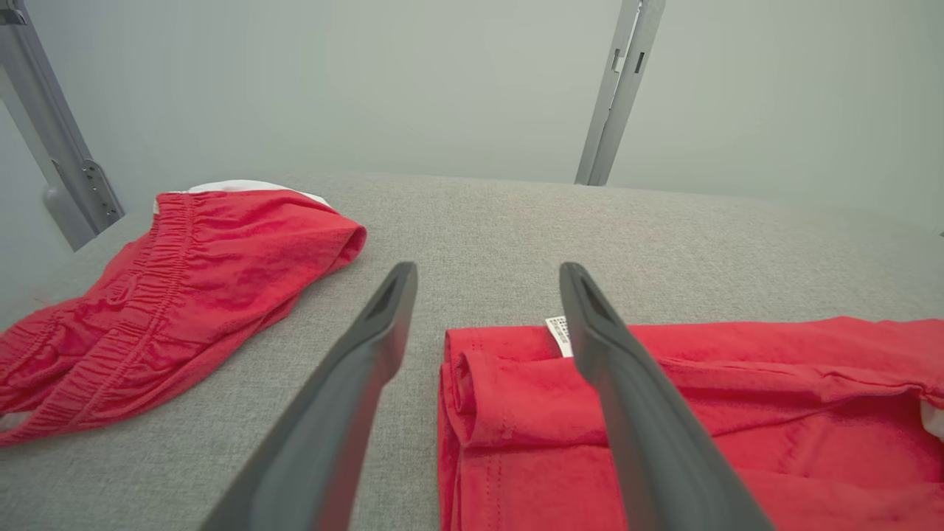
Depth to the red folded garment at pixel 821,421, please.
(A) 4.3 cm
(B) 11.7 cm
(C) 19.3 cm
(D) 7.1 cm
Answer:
C
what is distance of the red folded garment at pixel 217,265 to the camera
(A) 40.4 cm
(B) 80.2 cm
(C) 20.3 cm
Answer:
C
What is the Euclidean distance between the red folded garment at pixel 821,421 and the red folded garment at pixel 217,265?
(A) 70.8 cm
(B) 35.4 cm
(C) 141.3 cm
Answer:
B
